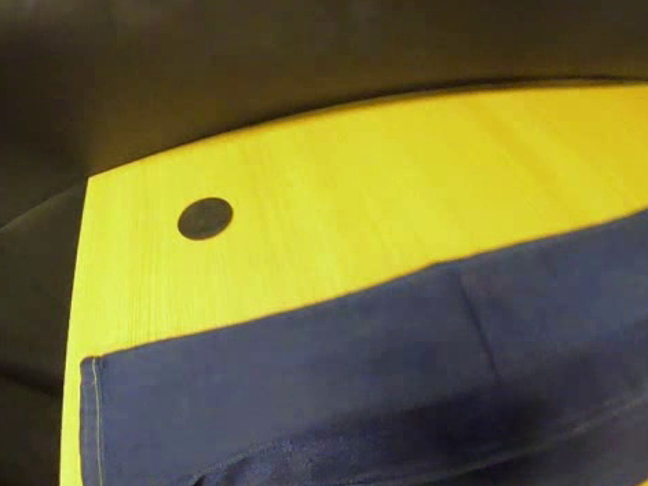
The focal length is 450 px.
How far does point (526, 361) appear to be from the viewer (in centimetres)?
24.7

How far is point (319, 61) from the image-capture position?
41.5 cm

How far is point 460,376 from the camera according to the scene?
0.803 ft

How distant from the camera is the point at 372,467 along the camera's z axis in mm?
206

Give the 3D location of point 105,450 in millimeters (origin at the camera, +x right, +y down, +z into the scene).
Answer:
(-132, 148, 221)

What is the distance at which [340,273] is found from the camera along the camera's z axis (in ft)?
1.07

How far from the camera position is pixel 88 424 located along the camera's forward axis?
23.5 centimetres

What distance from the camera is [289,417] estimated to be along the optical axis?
0.23 m

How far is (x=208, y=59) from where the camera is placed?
0.38 metres

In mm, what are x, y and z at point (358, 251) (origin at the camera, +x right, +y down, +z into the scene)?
(27, 7, 343)

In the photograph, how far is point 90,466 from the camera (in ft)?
0.70

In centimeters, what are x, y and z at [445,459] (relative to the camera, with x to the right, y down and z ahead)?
(7.5, 12.5, 20.8)
